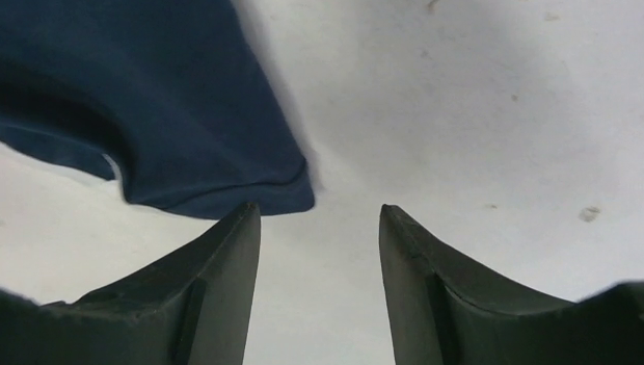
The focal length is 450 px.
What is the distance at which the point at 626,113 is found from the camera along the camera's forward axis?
18.4 cm

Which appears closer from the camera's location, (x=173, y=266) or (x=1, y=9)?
(x=173, y=266)

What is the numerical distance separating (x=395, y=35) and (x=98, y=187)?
0.148 meters

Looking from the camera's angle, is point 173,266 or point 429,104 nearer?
point 173,266

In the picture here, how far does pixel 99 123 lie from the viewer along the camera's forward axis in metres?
0.180

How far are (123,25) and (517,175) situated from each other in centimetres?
17.5

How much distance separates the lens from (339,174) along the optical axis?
0.204m

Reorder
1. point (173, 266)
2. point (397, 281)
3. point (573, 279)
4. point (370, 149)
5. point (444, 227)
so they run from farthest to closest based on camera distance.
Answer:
1. point (573, 279)
2. point (444, 227)
3. point (370, 149)
4. point (397, 281)
5. point (173, 266)

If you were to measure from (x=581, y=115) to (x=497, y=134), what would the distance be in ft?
0.114

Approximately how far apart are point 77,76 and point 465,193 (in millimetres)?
173

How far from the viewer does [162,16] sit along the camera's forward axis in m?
0.148

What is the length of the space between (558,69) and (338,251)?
5.35 inches

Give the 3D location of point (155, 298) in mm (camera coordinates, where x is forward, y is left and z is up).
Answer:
(73, 26, -18)

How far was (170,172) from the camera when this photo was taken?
198 mm

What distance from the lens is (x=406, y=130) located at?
188 millimetres

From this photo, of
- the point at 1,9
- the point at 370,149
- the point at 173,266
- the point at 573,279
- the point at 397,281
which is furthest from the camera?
the point at 573,279

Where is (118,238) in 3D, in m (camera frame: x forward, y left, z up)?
(0.232, 0.103, -0.028)

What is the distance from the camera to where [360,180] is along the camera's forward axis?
207 mm

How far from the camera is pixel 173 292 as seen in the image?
7.6cm

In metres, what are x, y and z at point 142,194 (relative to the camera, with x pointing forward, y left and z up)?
(0.206, 0.081, -0.005)

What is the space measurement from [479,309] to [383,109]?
0.128m

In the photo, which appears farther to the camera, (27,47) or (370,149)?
(370,149)

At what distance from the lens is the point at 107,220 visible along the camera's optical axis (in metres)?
0.222
